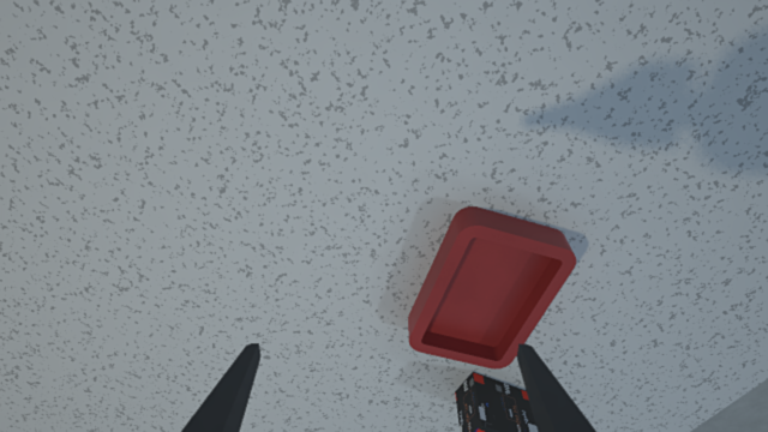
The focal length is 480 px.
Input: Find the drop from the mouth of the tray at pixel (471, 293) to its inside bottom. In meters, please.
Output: 0.012
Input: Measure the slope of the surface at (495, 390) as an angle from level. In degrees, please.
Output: 90
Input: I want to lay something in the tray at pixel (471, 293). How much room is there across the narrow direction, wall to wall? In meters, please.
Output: 0.053
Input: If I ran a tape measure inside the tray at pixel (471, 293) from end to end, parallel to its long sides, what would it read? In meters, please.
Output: 0.084
